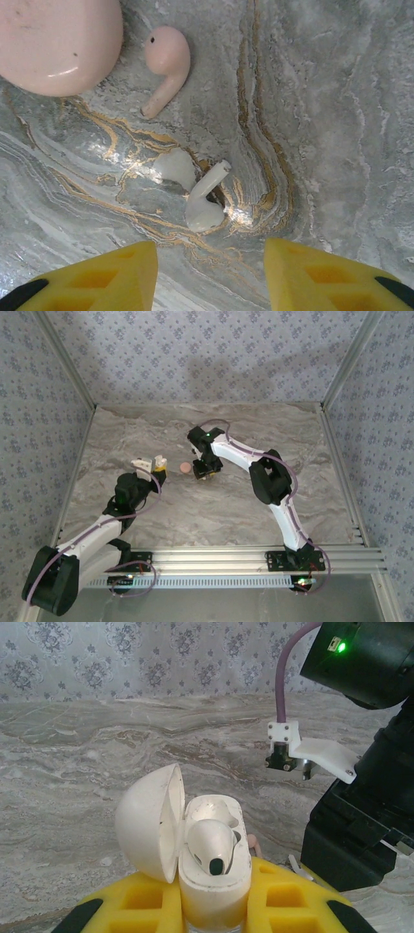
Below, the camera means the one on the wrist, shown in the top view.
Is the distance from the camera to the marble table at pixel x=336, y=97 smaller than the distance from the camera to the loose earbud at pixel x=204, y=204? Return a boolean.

true

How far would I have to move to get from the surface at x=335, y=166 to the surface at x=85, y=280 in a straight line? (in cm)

9.5

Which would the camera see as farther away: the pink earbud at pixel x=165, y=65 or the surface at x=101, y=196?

surface at x=101, y=196

